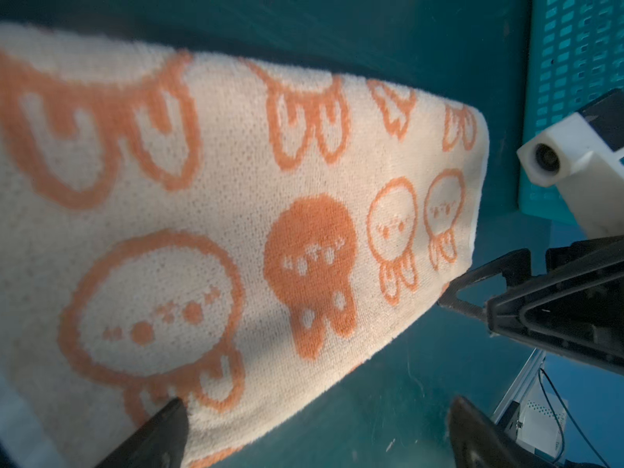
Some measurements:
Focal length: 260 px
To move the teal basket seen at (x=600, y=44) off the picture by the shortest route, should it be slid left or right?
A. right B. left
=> A
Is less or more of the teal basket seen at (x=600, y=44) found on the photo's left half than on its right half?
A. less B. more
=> A
